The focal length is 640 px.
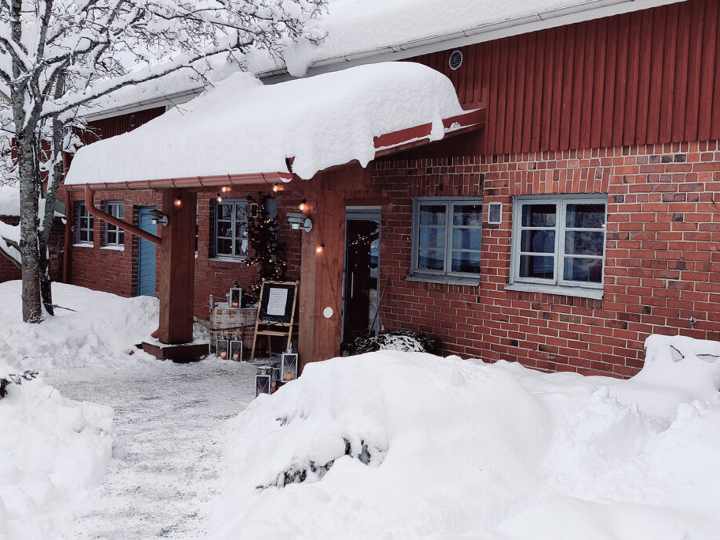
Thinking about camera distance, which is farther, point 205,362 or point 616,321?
point 205,362

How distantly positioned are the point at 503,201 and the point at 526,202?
26 centimetres

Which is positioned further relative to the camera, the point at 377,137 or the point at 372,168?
the point at 372,168

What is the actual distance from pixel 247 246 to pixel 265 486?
6.89 m

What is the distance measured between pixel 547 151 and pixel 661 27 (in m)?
1.52

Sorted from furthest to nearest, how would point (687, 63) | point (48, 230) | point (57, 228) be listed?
point (57, 228) → point (48, 230) → point (687, 63)

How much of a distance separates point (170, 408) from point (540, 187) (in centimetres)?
453

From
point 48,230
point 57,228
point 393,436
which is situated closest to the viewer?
point 393,436

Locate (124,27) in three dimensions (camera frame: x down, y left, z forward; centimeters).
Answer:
(-331, 321, 862)

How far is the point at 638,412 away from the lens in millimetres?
4310

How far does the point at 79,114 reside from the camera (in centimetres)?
1342

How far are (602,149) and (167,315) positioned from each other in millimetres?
6051

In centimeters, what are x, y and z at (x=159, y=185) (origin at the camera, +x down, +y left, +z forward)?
(-95, 227, 715)

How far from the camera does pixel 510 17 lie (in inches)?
257

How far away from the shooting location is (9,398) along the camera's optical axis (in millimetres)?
4846

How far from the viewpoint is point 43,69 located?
888cm

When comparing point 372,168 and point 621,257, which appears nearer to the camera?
point 621,257

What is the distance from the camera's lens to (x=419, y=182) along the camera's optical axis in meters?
7.85

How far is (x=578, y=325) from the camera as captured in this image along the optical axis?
259 inches

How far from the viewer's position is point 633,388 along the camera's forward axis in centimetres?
528

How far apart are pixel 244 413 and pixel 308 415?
5.23ft

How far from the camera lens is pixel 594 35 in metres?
6.41

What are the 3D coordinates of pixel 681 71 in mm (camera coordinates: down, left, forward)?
(-1809, -2932, 5889)
